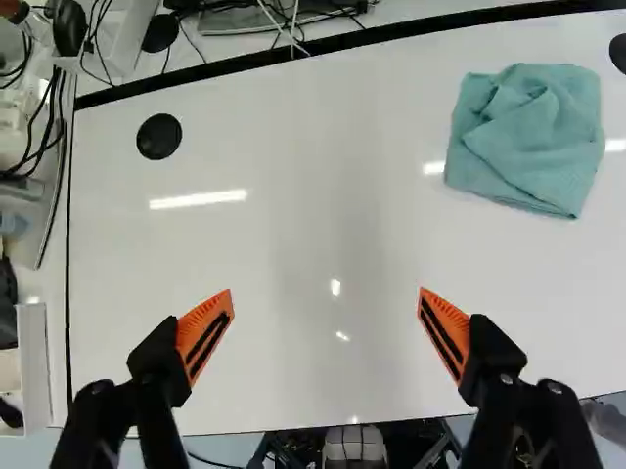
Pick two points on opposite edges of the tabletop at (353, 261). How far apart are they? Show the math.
True span: about 58.6 cm
Edge pixels: (337, 54), (367, 421)
Span in pixels = sqrt((367 - 337)^2 + (421 - 54)^2) = 368 px
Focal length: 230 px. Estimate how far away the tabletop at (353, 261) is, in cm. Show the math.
Depth = focal length * true span / span in pixels = 230 * 58.6 / 368 = 36.6 cm
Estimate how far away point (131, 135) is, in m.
0.427
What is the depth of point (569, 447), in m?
0.077
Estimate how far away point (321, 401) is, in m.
0.337
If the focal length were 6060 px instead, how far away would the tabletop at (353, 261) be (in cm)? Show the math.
Depth = focal length * true span / span in pixels = 6060 * 58.6 / 368 = 965.0 cm
